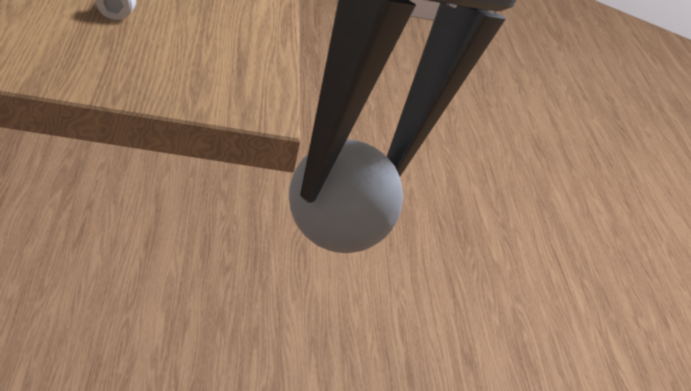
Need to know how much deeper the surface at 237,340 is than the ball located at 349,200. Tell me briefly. About 1.21 m.
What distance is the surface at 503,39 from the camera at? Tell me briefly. 3.11 m from the camera.
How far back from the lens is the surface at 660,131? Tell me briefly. About 2.77 m.
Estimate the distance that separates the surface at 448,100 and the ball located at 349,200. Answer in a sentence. That's roughly 0.08 m.
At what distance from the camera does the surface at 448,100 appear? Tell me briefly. Roughly 0.53 m.
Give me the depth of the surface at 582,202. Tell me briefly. 2.35 m or so.
